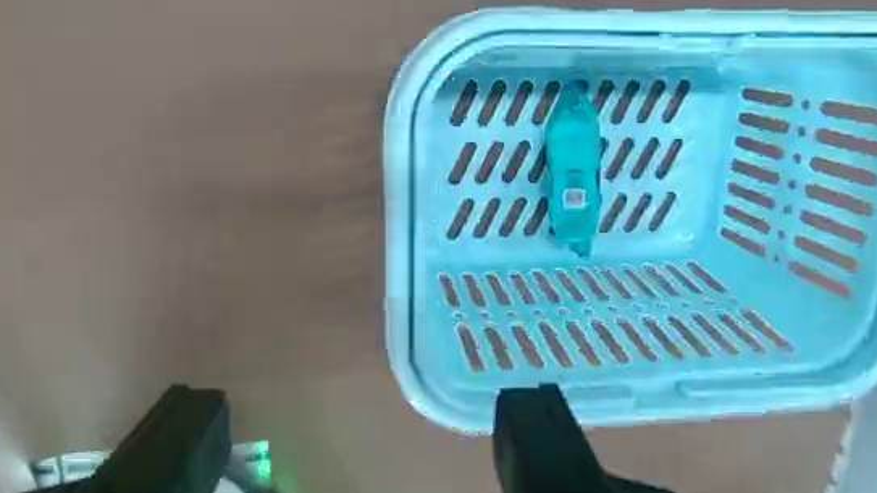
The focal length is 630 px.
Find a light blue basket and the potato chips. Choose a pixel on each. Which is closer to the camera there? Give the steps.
Light blue basket: at (417, 212), depth ≈ 31.9 cm
Potato chips: at (577, 170), depth ≈ 46.3 cm
Compare the depths: 31.9 < 46.3
Answer: light blue basket
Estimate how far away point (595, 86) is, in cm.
49.3
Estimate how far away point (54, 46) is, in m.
0.438
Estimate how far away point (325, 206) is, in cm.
49.6
